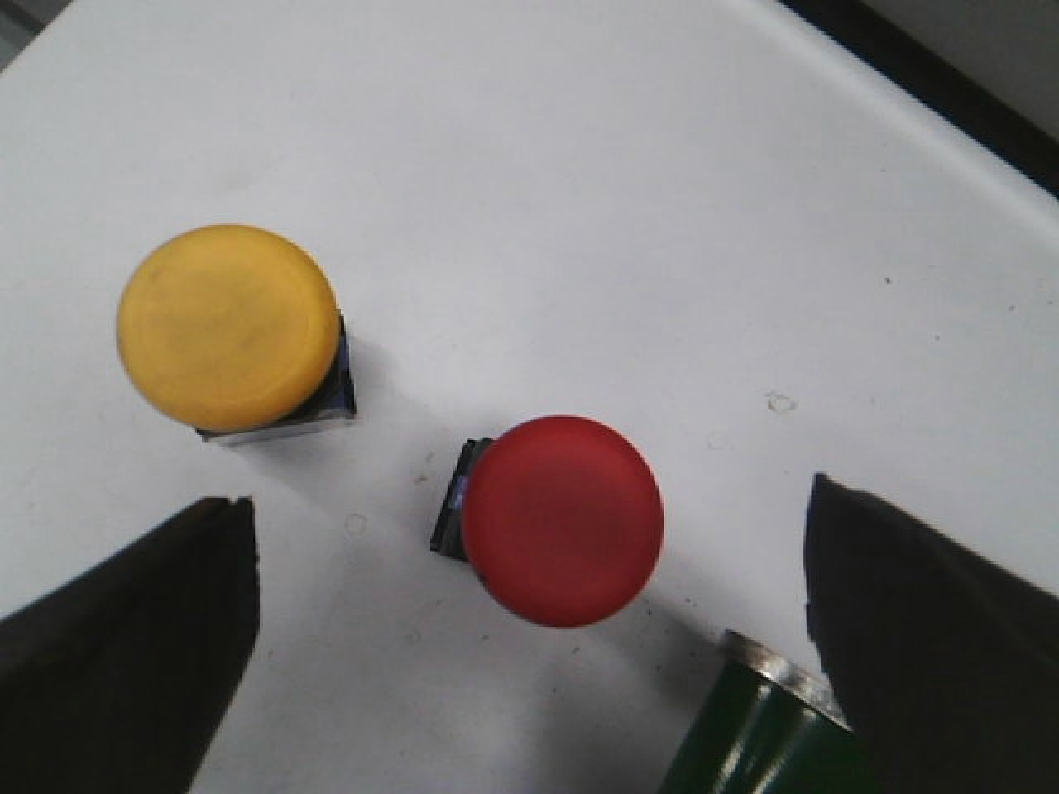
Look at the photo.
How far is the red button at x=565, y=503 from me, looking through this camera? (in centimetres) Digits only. 15.1
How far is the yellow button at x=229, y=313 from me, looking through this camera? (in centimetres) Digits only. 14.7
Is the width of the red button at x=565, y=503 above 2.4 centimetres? yes
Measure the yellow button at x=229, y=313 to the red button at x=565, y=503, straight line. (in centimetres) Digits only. 7.0
